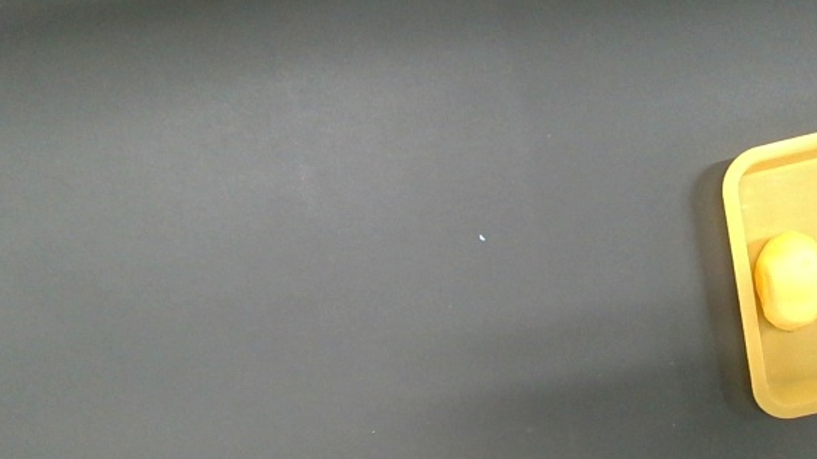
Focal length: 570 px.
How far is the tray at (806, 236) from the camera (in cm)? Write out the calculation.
True span: about 26.5 cm
Edges: (806, 135), (806, 414)
Apparent span = 414 - 135 = 279 px
Distance from the camera = focal length * true span / apparent span = 570 * 26.5 / 279 = 54.1 cm
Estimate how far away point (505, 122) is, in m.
0.531
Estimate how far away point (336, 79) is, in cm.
52.8
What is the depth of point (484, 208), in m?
0.544
